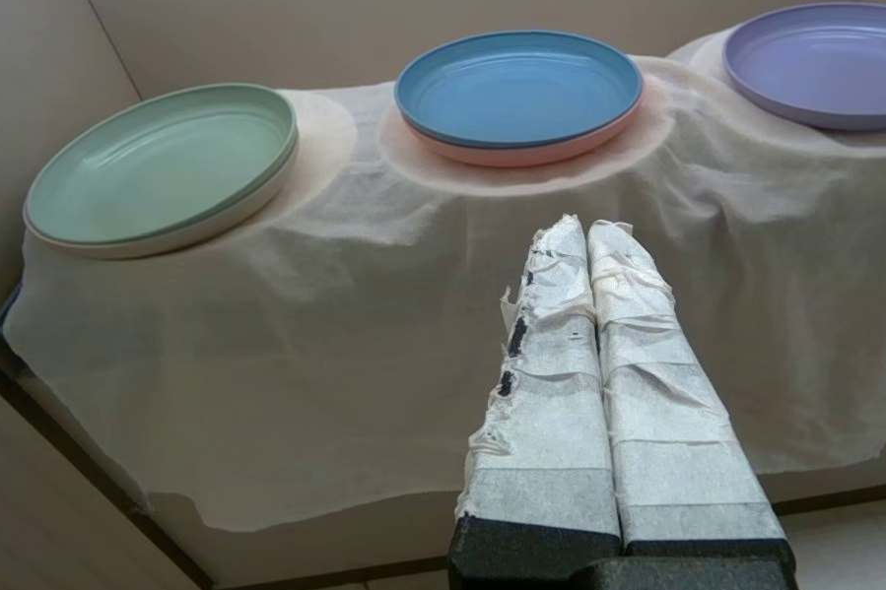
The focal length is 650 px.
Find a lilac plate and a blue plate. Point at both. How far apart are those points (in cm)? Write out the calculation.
Lilac plate: at (849, 65), depth ~ 53.9 cm
Blue plate: at (507, 90), depth ~ 53.9 cm
Difference in the image plane ~ 28.8 cm
Depth difference = 53.9 - 53.9 = 0.0 cm
Total distance = sqrt(difference in the image plane**2 + depth difference**2) = sqrt(28.8**2 + 0.0**2) = 28.8 cm
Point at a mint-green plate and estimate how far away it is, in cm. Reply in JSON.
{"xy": [182, 154], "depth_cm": 50.4}
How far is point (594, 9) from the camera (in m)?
0.68
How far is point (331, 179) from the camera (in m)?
0.47
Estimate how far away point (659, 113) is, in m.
0.50
